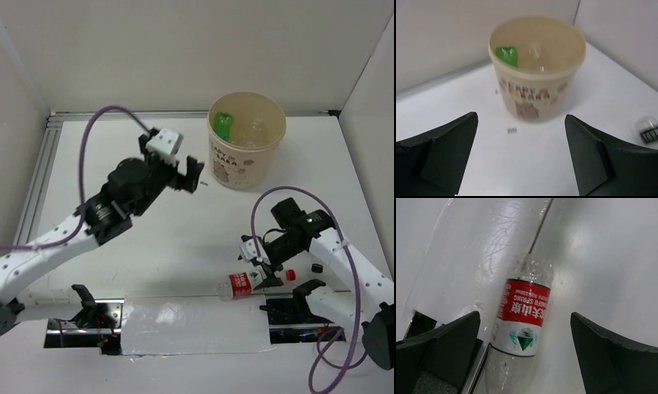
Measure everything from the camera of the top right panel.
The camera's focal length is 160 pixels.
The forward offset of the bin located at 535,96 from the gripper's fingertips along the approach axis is 17.3 centimetres.
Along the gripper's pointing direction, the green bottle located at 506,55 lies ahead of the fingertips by 25.7 centimetres.
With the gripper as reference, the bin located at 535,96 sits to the right.
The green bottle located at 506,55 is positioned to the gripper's left.
